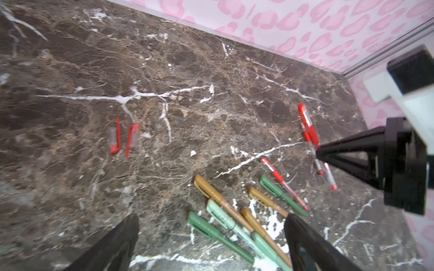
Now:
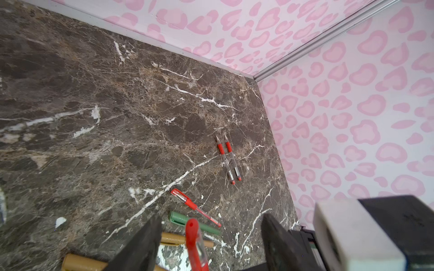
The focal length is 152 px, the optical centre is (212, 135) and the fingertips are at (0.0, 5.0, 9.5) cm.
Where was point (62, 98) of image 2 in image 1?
[195, 78]
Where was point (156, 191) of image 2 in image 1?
[249, 155]
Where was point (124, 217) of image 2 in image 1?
[227, 166]
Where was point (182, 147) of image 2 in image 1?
[269, 126]
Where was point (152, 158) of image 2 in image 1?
[246, 128]
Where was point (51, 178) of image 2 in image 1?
[189, 124]
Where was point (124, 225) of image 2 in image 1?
[227, 172]
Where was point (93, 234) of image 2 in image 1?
[209, 170]
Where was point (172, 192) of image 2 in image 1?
[261, 159]
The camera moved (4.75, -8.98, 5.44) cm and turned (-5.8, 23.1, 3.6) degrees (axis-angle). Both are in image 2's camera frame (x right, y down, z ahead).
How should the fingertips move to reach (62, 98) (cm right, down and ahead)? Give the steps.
In image 1: (195, 78)
Lens distortion: small
Without the rotation = (195, 78) rotated by (5.8, -23.1, -3.6) degrees = (118, 53)
Parallax in x = 118 − 62 = 56 px
Pixels from centre = 118 − 212 = -94 px
Depth = (focal length × move right − pixels from centre × move ahead) / parallax = (152 × 4.75 − (-94) × 5.44) / 56 = (722 − (-511.36)) / 56 = 1233.36 / 56 = 22.0 cm
Right of the camera ≈ -21.7 cm
Down from the camera ≈ -5.0 cm
From the fingertips = (right, down, depth) − fingertips = (-21.7, -5.0, 22.0) − (0.0, 5.0, 9.5) = (-21.7, -10.0, 12.5) cm
Between the fingers? no
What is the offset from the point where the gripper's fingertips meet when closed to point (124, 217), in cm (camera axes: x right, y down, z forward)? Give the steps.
In image 1: (227, 166)
Lens distortion: small
Without the rotation = (227, 166) rotated by (5.8, -23.1, -3.6) degrees = (166, 152)
Parallax in y = 152 − 217 = -65 px
Pixels from centre = 152 − 135 = 17 px
Depth = (focal length × move down − pixels from centre × move ahead) / parallax = (152 × (-8.98) − 17 × 5.44) / (-65) = (-1364.96 − 92.48) / (-65) = -1457.44 / (-65) = 22.4 cm
Right of the camera ≈ -12.9 cm
Down from the camera ≈ 11.4 cm
From the fingertips = (right, down, depth) − fingertips = (-12.9, 11.4, 22.4) − (0.0, 5.0, 9.5) = (-12.9, 6.4, 12.9) cm
Between the fingers? no
